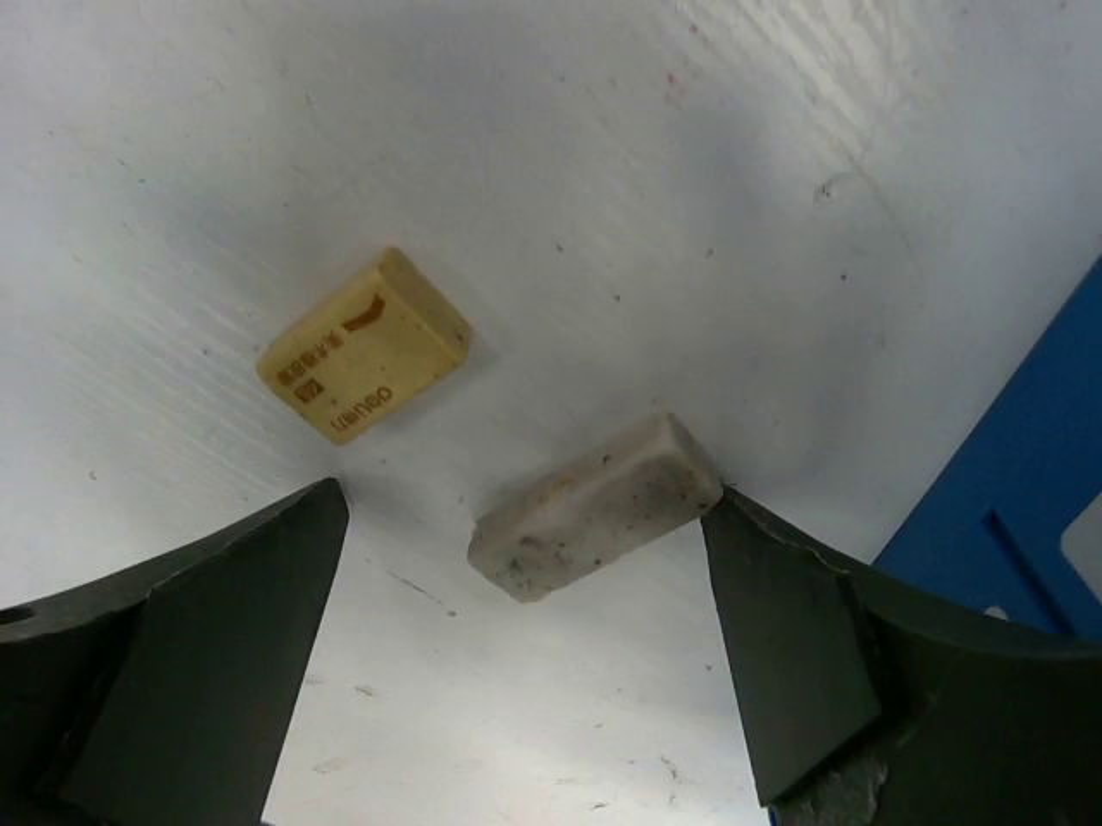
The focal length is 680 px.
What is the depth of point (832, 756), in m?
0.083
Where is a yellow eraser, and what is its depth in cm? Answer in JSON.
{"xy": [364, 345], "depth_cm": 11.4}
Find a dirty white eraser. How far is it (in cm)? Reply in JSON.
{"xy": [594, 503], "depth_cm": 13.6}
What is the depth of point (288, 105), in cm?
10.2
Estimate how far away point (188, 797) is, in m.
0.087
